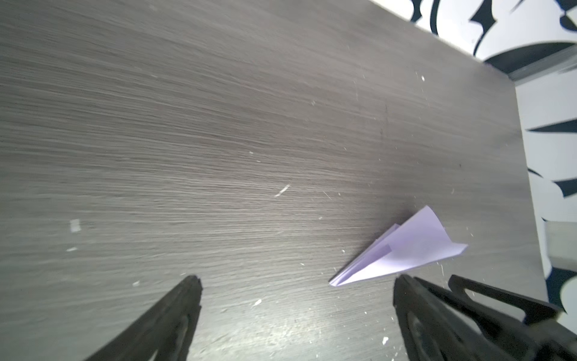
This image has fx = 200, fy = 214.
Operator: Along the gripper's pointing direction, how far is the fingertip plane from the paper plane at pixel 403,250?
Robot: Approx. 16.5 centimetres.
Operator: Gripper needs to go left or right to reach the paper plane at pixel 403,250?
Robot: Right, I think.
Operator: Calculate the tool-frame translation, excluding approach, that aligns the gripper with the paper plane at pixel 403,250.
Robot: Move the gripper 16.9 centimetres to the right and 15.1 centimetres down.
